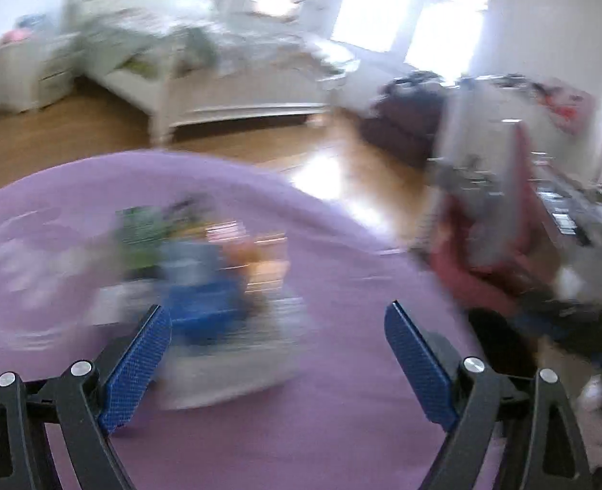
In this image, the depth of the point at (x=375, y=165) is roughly 2.3m.
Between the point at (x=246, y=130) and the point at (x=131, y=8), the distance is 2.0m.
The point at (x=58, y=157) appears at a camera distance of 1.1m.
